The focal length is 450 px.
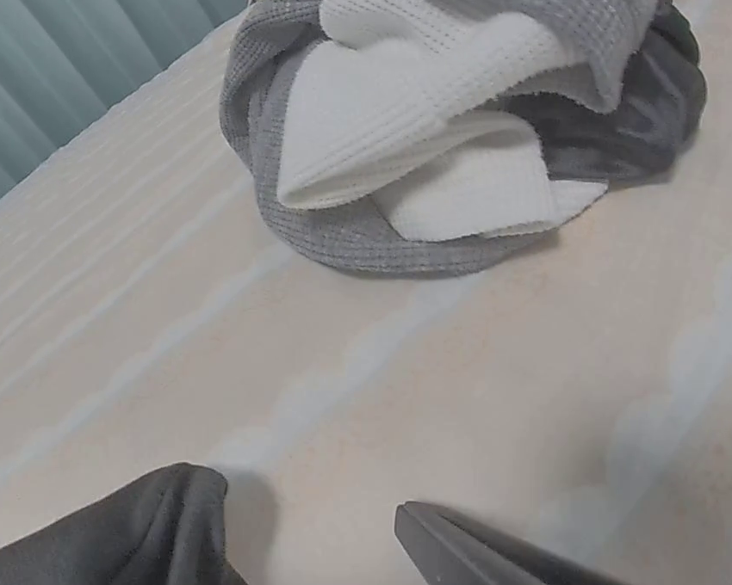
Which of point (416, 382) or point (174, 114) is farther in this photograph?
point (174, 114)

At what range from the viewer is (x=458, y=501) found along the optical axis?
0.107 meters

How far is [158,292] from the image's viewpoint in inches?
8.39

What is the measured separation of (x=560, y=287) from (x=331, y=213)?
0.077 meters

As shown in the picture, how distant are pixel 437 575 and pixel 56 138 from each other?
1379mm

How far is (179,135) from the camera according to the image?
403 mm

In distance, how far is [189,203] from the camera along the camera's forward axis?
27.4cm

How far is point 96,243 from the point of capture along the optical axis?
0.964 feet

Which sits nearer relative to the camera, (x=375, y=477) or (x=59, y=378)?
(x=375, y=477)

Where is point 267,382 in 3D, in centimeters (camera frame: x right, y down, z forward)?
(-3.2, 3.1, 14.9)

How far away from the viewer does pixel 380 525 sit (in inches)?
4.21

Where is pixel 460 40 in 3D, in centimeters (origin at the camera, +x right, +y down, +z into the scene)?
(3.1, -7.0, 12.5)

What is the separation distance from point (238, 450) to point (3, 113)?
133.3cm

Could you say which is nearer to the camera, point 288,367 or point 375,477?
point 375,477

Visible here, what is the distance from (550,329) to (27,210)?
2.158 feet

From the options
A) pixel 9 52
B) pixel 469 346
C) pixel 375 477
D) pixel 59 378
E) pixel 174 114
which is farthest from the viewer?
pixel 9 52

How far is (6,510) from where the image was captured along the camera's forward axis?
0.442 ft

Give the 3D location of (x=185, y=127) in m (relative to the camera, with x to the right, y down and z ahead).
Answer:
(-0.171, -0.169, 0.409)

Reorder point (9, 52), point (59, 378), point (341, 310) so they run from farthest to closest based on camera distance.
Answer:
point (9, 52) > point (59, 378) > point (341, 310)

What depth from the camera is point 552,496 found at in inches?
4.00

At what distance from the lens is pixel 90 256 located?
11.04 inches

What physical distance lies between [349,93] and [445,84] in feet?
0.110

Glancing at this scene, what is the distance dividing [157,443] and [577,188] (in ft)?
0.556
